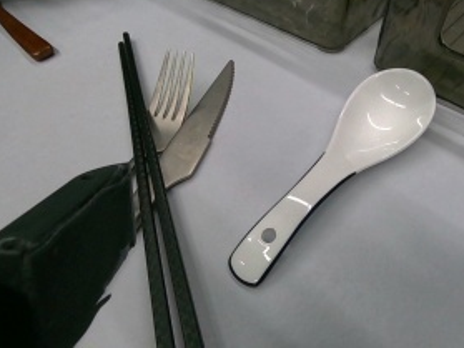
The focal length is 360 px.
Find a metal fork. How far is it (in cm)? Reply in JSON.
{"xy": [170, 90], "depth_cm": 20.6}
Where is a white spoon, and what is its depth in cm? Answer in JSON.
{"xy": [348, 155], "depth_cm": 17.0}
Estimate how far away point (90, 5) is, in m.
0.30
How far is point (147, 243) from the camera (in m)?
0.15
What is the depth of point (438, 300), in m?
0.14
